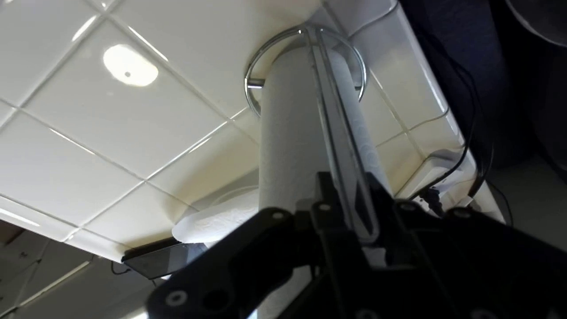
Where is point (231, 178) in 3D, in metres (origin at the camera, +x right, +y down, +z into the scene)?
(-0.074, 0.024, 0.443)

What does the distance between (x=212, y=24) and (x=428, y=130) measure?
282mm

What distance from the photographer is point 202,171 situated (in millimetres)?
428

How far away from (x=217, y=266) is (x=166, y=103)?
29.2 centimetres

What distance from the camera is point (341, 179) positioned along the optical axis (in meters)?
0.157

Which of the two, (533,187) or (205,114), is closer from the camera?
(205,114)

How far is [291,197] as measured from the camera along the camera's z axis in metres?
0.176

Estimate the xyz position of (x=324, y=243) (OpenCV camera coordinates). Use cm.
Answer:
(1.2, 2.5, 9.8)

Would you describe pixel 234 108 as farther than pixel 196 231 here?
No

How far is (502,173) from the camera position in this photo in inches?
37.42

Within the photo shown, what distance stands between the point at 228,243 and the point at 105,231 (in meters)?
0.479

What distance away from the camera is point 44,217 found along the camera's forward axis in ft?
1.516

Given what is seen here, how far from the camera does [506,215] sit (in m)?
0.575

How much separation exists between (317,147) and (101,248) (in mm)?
487

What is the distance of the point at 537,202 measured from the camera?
2.844 ft

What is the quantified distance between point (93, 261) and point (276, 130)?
1094 mm

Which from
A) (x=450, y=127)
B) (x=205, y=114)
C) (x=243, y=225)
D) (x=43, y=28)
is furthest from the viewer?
(x=450, y=127)

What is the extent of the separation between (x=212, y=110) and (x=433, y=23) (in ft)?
1.591

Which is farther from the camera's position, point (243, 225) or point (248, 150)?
point (248, 150)

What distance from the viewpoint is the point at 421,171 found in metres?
0.445

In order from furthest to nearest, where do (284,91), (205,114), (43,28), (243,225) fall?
(205,114)
(43,28)
(284,91)
(243,225)

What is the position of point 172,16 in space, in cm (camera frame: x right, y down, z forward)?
(-10.0, -12.7, 28.6)

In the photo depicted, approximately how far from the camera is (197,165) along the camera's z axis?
1.376ft
